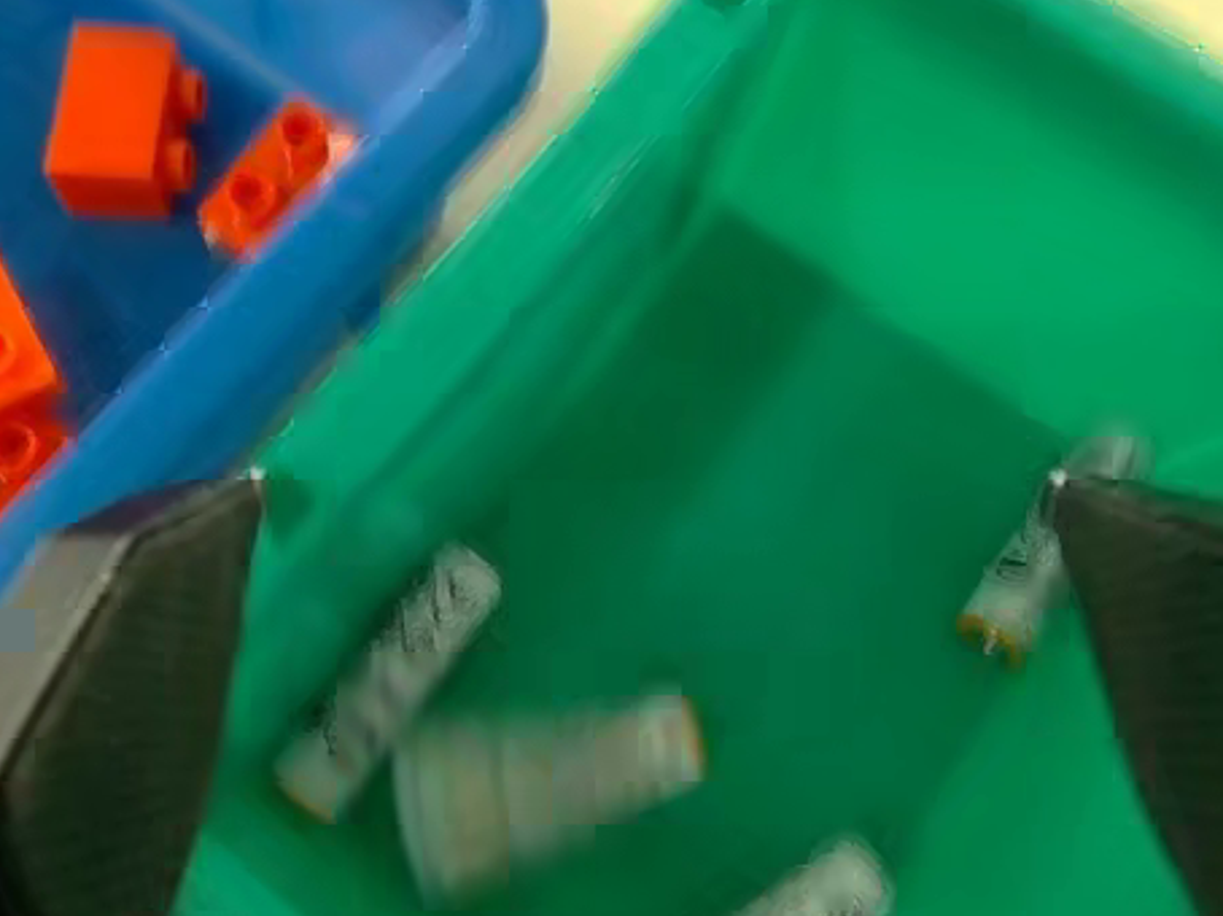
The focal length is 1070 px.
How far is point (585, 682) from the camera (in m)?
0.19
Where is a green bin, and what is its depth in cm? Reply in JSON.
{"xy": [890, 367], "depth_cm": 21.7}
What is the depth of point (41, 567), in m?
0.07
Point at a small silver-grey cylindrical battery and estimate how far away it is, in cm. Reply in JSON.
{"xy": [332, 758], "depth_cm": 17.4}
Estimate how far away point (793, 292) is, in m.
0.22
